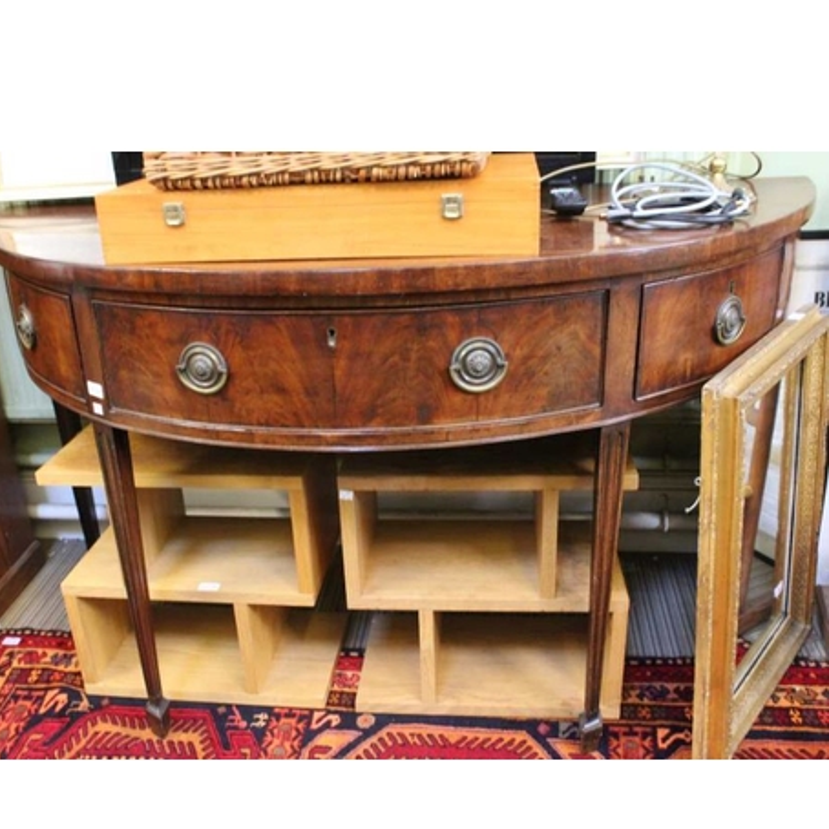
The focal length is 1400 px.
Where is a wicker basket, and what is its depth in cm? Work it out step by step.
Position in the image: (302, 167)
Endpoints: (145, 170), (484, 163)
Apparent size = √((484 - 145)² + (170 - 163)²) = 339 px
True size ≈ 49.9 cm
Distance from the camera = focal length · true size / apparent size = 1400 · 49.9 / 339 = 206.1 cm
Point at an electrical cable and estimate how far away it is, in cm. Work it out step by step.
Position in the image: (671, 194)
Endpoints: (541, 181), (755, 196)
Apparent size = √((755 - 541)² + (196 - 181)²) = 215 px
True size ≈ 35.1 cm
Distance from the camera = focal length · true size / apparent size = 1400 · 35.1 / 215 = 228.6 cm
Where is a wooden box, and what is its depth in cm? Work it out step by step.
Position in the image: (329, 218)
Endpoints: (103, 229), (537, 210)
Apparent size = √((537 - 103)² + (229 - 210)²) = 434 px
True size ≈ 64.9 cm
Distance from the camera = focal length · true size / apparent size = 1400 · 64.9 / 434 = 209.4 cm
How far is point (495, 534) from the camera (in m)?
2.794
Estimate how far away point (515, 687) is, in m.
2.740
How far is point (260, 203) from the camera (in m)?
2.090
